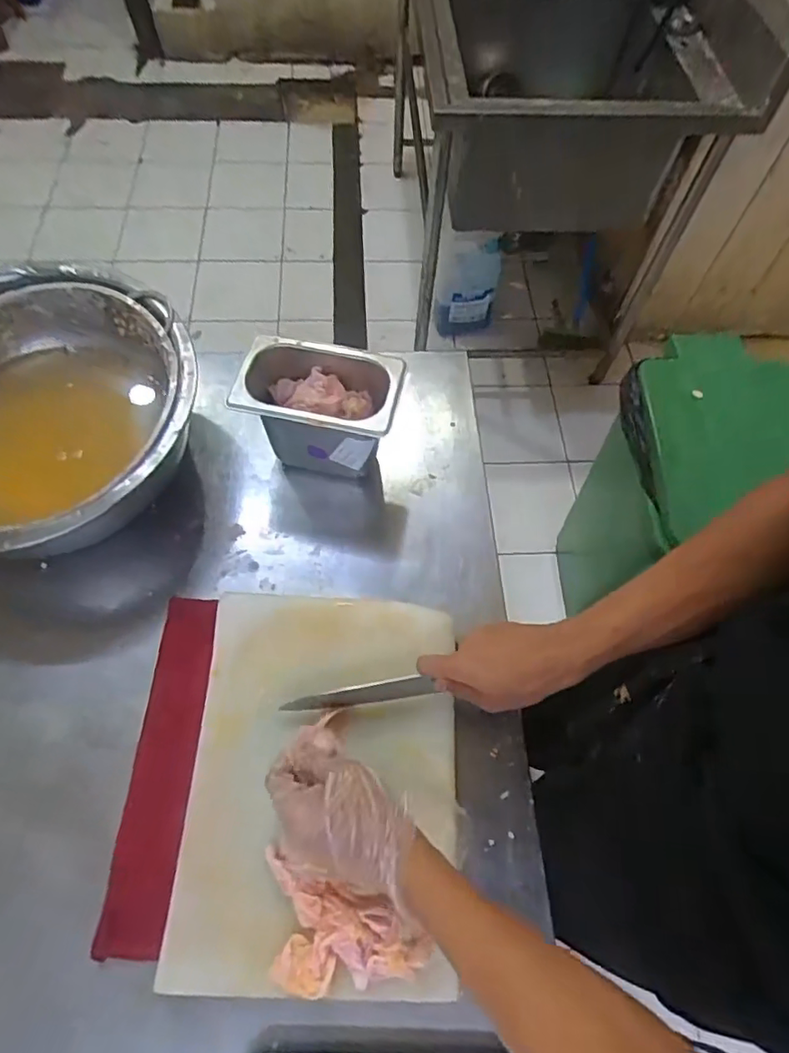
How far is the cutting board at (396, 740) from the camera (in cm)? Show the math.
Edge pixels: (282, 597), (282, 997)
Real span ≈ 38.2 cm
Span in the image = 997 - 597 = 400 px
Focal length ≈ 580 px
Depth = focal length × real span / span in the image = 580 × 38.2 / 400 = 55.4 cm
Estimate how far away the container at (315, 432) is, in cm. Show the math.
Edge pixels: (230, 389), (391, 423)
Real span ≈ 18.9 cm
Span in the image = √((391 - 230)² + (423 - 389)²) = 165 px
Depth = focal length × real span / span in the image = 580 × 18.9 / 165 = 66.4 cm
